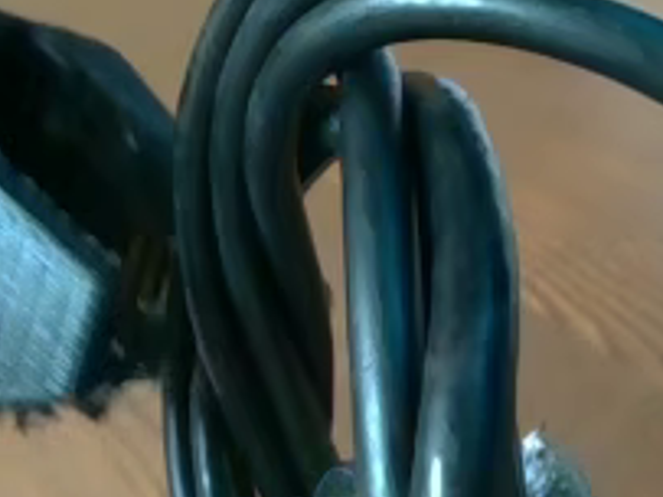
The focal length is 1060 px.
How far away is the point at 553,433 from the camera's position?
0.618 meters

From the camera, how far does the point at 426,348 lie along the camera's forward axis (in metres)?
0.086

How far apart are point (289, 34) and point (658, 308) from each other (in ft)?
1.930

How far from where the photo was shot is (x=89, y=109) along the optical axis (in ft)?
0.603

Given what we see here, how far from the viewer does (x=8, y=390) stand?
0.120 m

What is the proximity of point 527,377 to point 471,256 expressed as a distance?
58.7cm

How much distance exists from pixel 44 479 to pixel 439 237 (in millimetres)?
776

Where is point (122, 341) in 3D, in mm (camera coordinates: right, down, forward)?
(-22, 10, 119)

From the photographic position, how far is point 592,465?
1.921ft

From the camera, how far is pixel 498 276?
3.46 inches

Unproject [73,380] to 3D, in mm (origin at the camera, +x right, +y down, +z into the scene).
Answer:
(-27, 14, 117)

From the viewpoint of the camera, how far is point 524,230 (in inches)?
30.48

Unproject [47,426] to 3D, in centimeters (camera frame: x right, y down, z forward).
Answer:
(-22.1, 13.9, 86.7)

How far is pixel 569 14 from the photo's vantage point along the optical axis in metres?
0.087

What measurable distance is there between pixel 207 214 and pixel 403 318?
4.1 cm

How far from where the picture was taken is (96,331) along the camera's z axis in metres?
0.116
